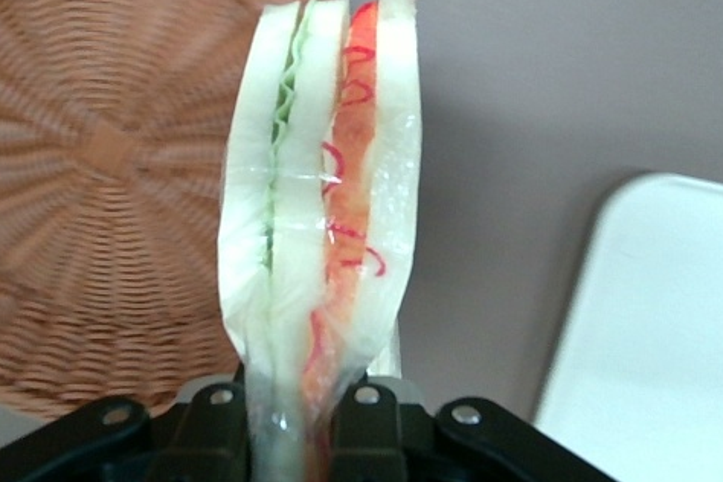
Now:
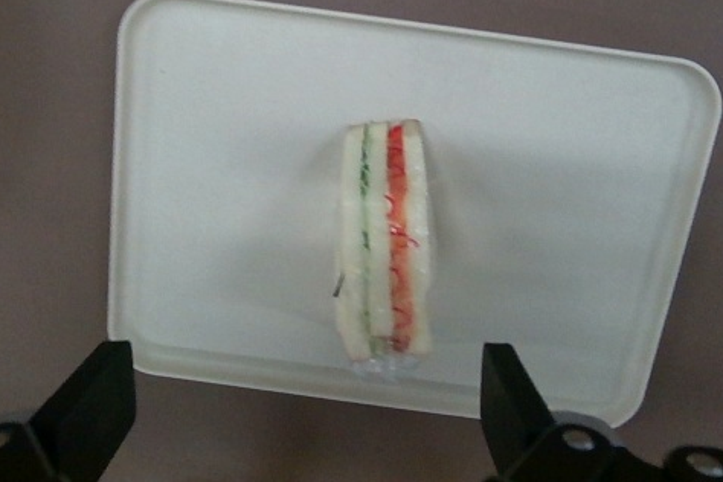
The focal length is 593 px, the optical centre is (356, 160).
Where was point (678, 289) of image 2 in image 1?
out of view
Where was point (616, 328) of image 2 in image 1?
out of view
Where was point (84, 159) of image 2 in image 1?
[510, 336]
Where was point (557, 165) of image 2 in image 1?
out of view
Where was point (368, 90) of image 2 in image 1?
out of view
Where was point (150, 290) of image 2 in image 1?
hidden
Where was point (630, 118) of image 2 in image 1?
out of view
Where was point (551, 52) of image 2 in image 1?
out of view
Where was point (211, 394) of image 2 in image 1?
out of view
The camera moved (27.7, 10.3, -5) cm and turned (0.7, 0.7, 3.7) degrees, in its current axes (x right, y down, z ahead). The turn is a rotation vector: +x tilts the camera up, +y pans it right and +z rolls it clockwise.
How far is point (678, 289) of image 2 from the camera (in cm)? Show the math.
In image 1: out of view, so can't triangulate
Depth ≈ 40.3 cm
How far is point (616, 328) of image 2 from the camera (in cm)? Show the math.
In image 1: out of view, so can't triangulate
Depth ≈ 41.0 cm
